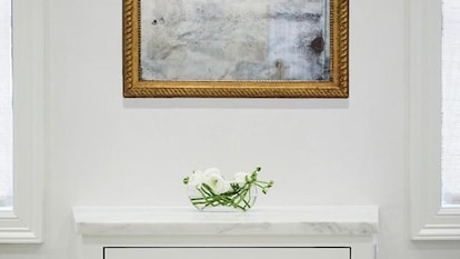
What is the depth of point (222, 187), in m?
2.14
